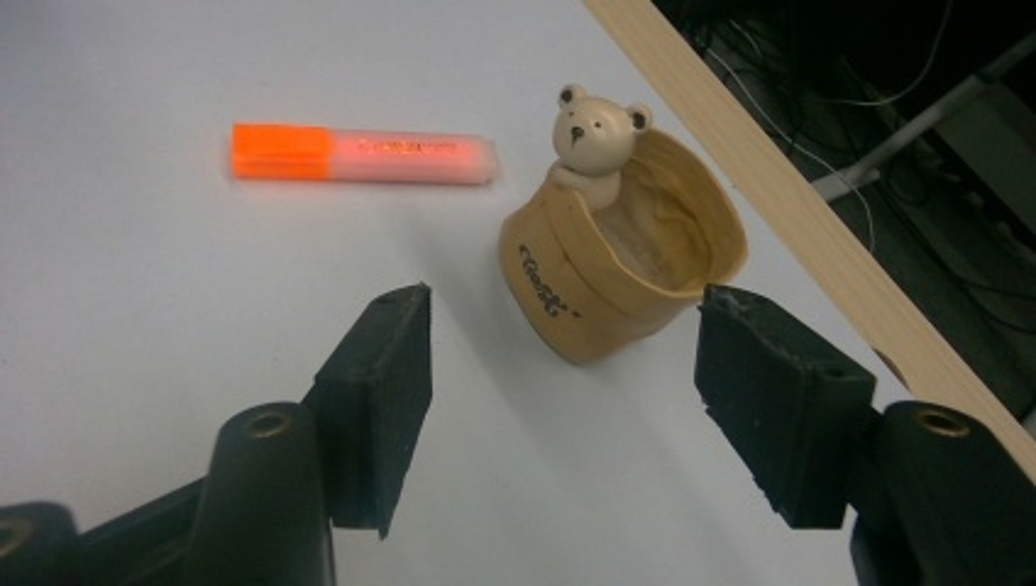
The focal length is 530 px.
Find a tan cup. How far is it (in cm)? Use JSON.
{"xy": [607, 272], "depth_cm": 18.2}
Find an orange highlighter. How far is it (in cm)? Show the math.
Position in the image: (279, 152)
Endpoints: (232, 149), (496, 161)
Apparent size = √((496 − 232)² + (161 − 149)²) = 264 px
Actual size ≈ 11.7 cm
Depth = focal length × actual size ÷ apparent size = 530 × 11.7 ÷ 264 = 23.5 cm
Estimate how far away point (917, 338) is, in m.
0.350
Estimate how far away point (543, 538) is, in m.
0.203
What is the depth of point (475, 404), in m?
0.219
